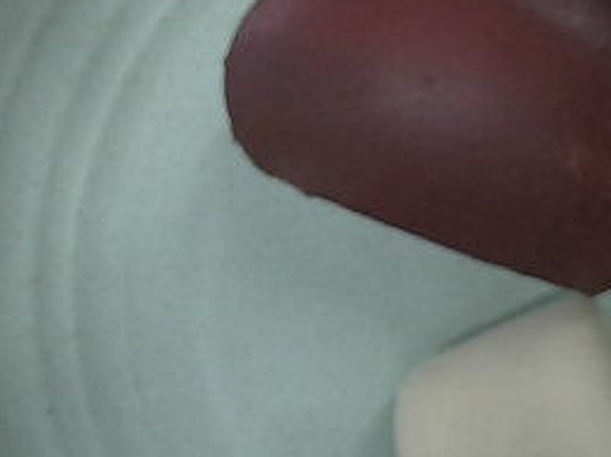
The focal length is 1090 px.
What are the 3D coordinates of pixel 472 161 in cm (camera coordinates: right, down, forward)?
(2.0, -0.8, 13.2)

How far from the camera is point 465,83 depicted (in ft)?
0.428

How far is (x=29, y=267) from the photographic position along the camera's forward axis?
185 millimetres

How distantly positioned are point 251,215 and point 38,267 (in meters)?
0.036

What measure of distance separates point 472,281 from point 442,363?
0.016 metres

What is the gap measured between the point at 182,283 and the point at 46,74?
4.0 centimetres

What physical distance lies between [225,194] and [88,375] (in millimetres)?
39

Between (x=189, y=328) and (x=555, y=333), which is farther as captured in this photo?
(x=189, y=328)

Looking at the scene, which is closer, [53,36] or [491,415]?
[491,415]

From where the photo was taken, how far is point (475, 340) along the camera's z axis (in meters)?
0.165

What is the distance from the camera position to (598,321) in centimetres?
15.6

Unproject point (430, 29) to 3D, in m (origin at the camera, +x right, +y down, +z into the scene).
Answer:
(0.015, -0.024, 0.131)

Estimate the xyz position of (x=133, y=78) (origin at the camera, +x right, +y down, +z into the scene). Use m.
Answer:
(-0.027, -0.024, 0.179)

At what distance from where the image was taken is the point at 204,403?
0.621 feet

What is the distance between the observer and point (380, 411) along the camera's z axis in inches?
7.16

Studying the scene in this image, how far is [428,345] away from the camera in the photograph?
178mm

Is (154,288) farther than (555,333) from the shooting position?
Yes

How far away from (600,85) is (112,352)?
99 mm

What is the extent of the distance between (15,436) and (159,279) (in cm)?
3.5

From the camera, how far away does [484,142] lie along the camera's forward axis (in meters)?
0.131

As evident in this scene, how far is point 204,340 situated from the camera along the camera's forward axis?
0.187m
